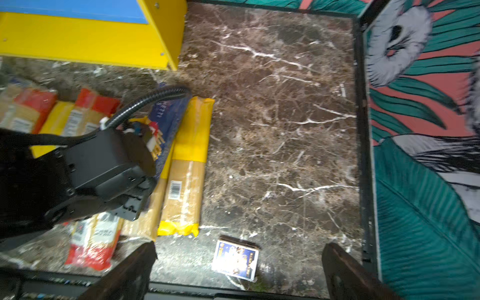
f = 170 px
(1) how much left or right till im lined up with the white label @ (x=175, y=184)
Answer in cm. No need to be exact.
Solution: left by 14
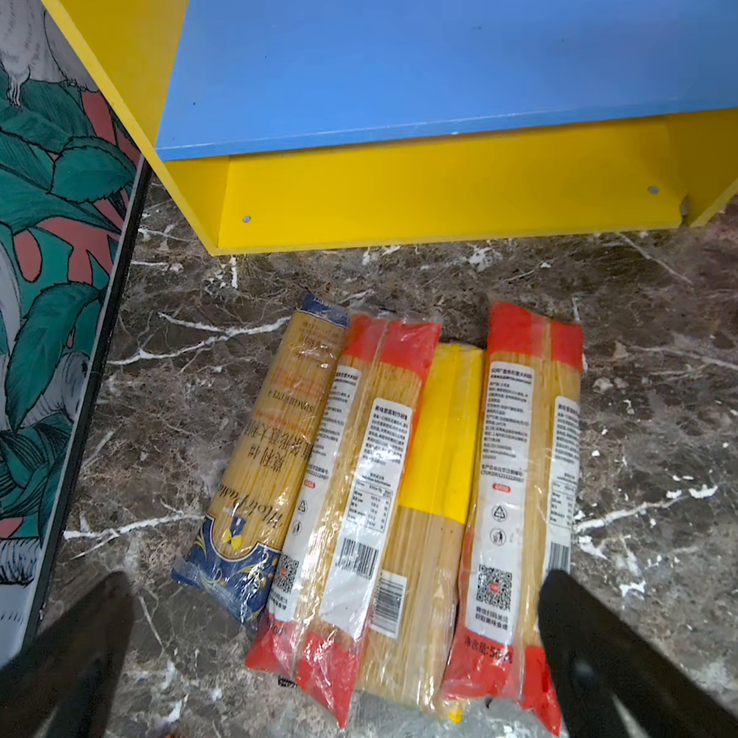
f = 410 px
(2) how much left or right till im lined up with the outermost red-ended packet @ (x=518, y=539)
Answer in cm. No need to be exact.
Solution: right by 13
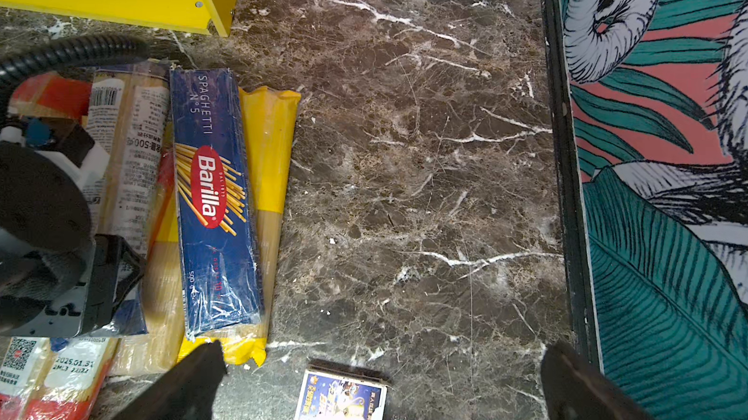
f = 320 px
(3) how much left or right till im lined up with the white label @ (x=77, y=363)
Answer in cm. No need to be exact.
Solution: left by 29
